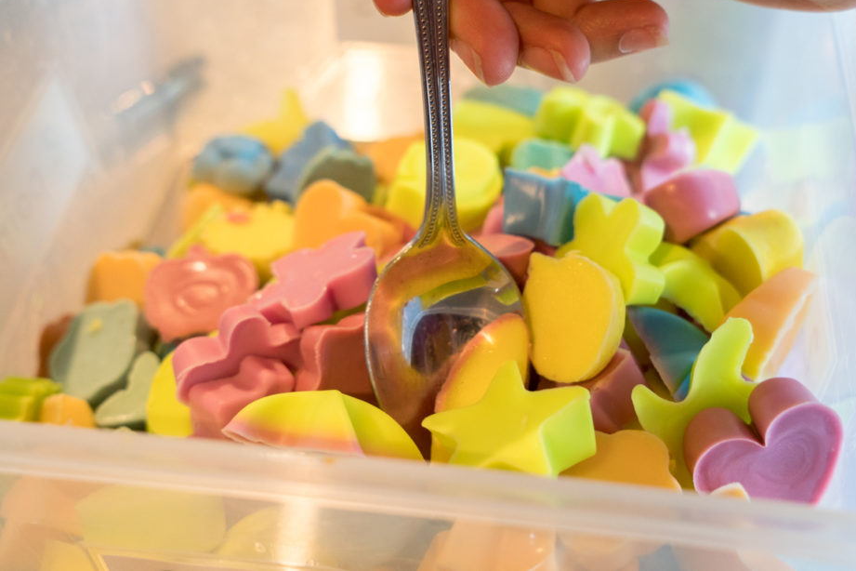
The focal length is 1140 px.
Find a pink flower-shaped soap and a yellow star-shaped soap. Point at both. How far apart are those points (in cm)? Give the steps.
Pink flower-shaped soap: at (319, 282), depth: about 31.2 cm
Yellow star-shaped soap: at (518, 426), depth: about 25.9 cm
Offset in the image plane: about 6.1 cm
Depth offset = 31.2 - 25.9 = 5.3 cm
Straight-line distance = sqrt(offset in the image plane^2 + depth offset^2) = sqrt(6.1^2 + 5.3^2) = 8.1 cm
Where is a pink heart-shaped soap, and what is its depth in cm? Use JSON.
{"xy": [778, 452], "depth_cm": 26.7}
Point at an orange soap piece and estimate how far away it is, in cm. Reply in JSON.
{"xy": [628, 460], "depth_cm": 26.5}
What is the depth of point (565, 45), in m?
0.291
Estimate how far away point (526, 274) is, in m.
0.318
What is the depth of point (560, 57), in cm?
29.0
